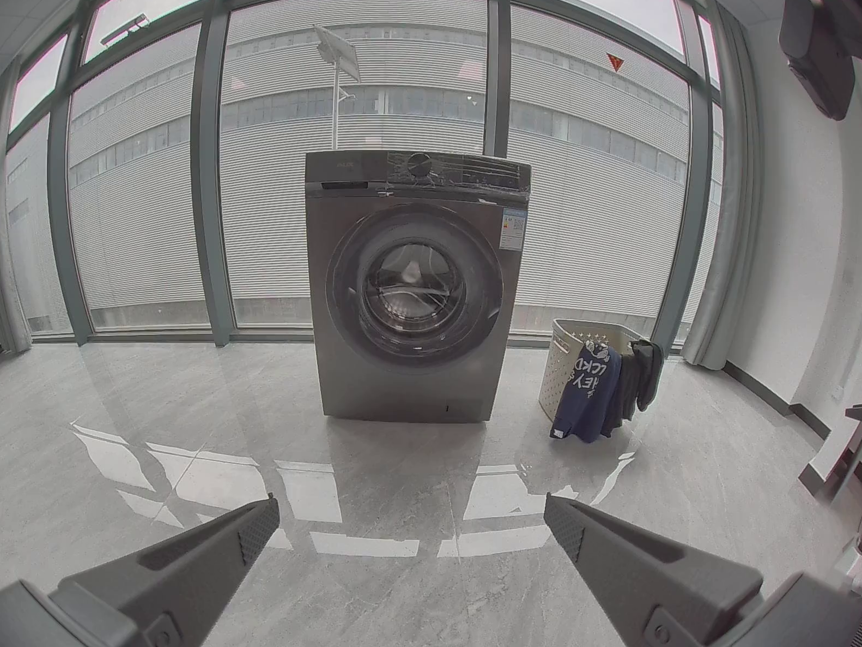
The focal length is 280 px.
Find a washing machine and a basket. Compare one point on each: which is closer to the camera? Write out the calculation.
Washing machine: at (414, 238), depth ≈ 71.0 cm
Basket: at (607, 334), depth ≈ 103.7 cm
Compare the depths: 71.0 < 103.7
Closer to the camera: washing machine
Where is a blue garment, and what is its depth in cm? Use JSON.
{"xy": [593, 381], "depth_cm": 81.1}
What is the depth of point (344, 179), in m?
0.628
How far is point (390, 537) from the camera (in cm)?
60.7
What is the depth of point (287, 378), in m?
1.226
